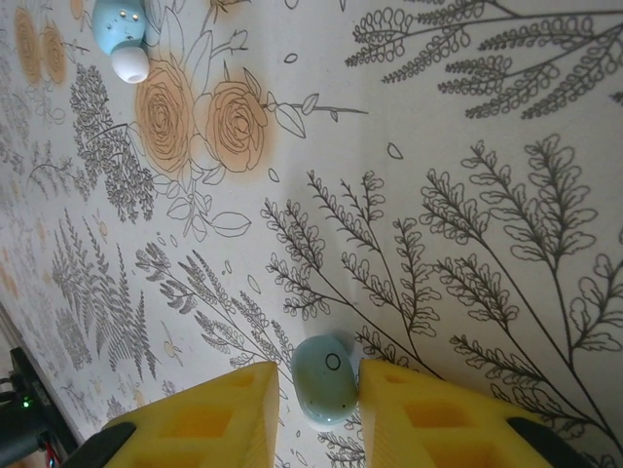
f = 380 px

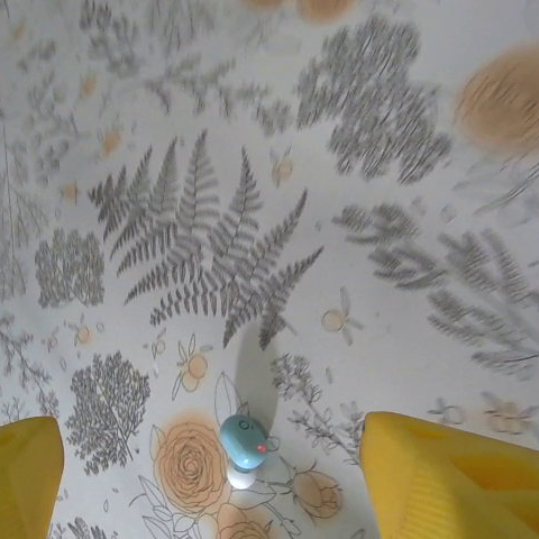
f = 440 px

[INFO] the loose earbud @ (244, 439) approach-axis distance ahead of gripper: 58 mm
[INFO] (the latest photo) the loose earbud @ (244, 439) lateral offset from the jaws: 14 mm to the right
